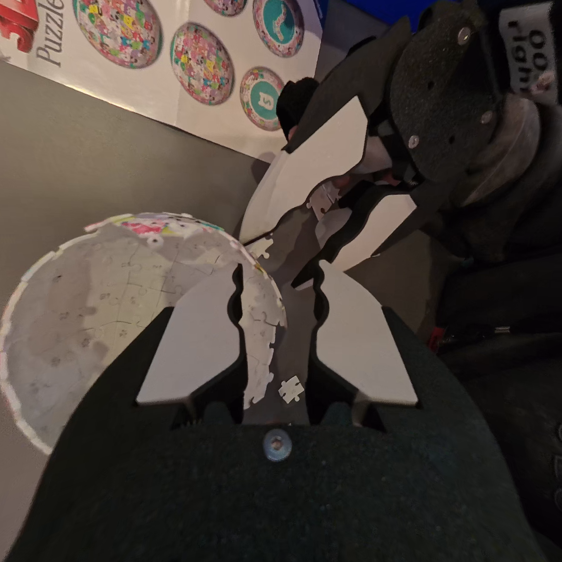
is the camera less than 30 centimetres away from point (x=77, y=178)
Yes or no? Yes.
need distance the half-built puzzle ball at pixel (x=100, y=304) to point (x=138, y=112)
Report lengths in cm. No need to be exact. 13
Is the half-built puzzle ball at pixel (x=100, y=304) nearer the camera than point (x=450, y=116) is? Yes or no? No.
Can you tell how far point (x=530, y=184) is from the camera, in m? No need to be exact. 0.23
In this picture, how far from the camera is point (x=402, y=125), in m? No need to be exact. 0.12
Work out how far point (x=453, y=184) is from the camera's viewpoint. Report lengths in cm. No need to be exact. 14
